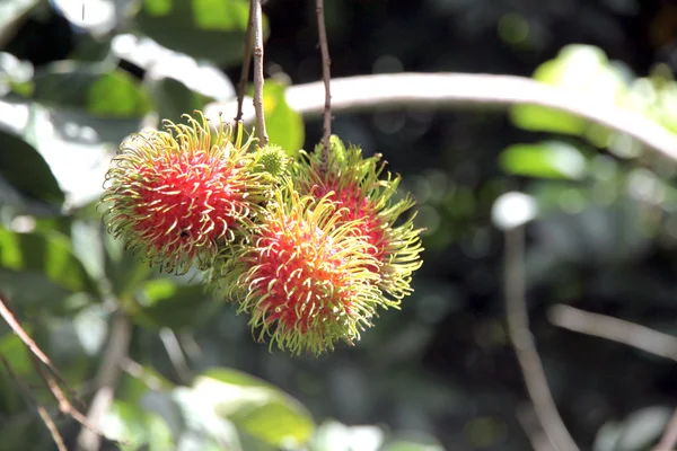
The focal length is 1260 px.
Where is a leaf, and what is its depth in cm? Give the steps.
Location: (174, 67)
Edge pixels: (113, 41), (234, 93)
Apparent size = √((234 − 113)² + (93 − 41)²) = 132 px
Physical size ≈ 6.9 cm
Depth = focal length × physical size / apparent size = 1260 × 6.9 / 132 = 65.9 cm
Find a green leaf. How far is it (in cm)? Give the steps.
Location: (91, 89)
Edge pixels: (33, 79), (150, 102)
Apparent size = √((150 − 33)² + (102 − 79)²) = 119 px
Physical size ≈ 5.9 cm
Depth = focal length × physical size / apparent size = 1260 × 5.9 / 119 = 62.5 cm
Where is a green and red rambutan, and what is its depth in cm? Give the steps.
Location: (308, 274)
Edge pixels: (288, 184), (324, 351)
Apparent size = √((324 − 288)² + (351 − 184)²) = 171 px
Physical size ≈ 6.8 cm
Depth = focal length × physical size / apparent size = 1260 × 6.8 / 171 = 50.1 cm
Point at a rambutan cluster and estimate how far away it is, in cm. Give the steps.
Location: (269, 228)
Edge pixels: (111, 169), (409, 282)
Apparent size = √((409 − 111)² + (282 − 169)²) = 319 px
Physical size ≈ 12.6 cm
Depth = focal length × physical size / apparent size = 1260 × 12.6 / 319 = 49.8 cm
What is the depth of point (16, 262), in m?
0.620
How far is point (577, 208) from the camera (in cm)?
85.5
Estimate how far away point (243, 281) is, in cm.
48.9
